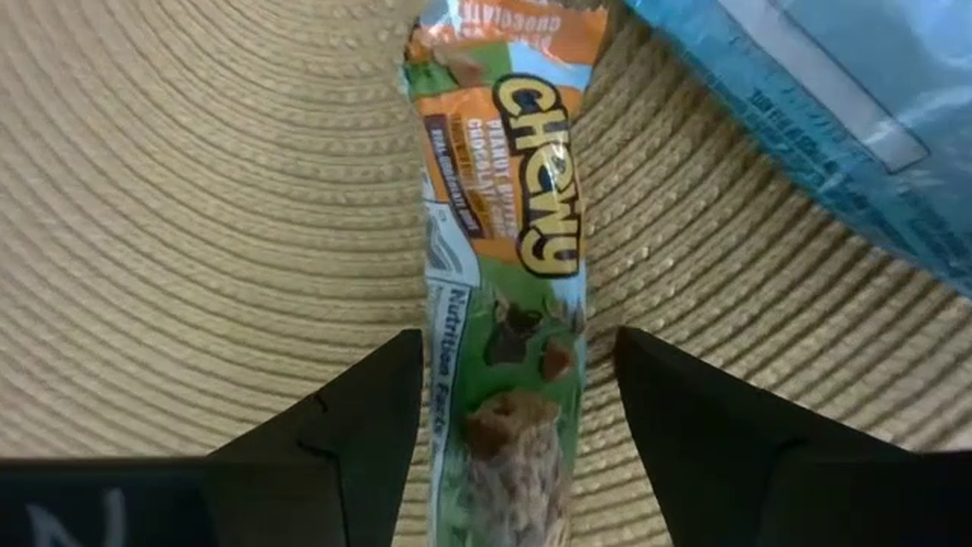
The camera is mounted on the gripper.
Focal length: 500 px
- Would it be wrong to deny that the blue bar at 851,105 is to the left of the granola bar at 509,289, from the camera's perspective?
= no
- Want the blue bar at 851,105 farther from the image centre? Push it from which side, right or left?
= left
